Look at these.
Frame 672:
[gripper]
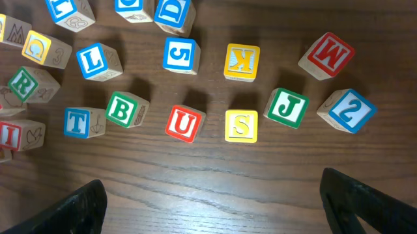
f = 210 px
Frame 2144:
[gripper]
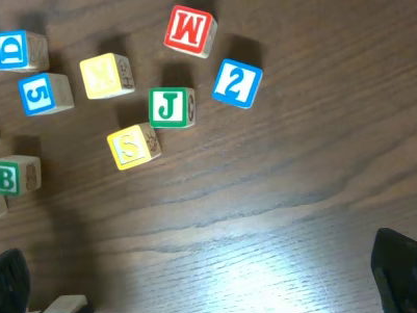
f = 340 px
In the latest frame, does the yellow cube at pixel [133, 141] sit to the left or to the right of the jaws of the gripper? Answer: left
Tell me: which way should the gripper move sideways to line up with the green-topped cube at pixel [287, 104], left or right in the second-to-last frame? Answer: right
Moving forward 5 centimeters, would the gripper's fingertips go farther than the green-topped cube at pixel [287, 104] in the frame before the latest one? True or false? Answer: False.
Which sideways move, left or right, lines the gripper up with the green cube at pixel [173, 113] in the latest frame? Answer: left
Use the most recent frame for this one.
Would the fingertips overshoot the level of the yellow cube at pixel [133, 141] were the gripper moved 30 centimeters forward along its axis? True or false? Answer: True.
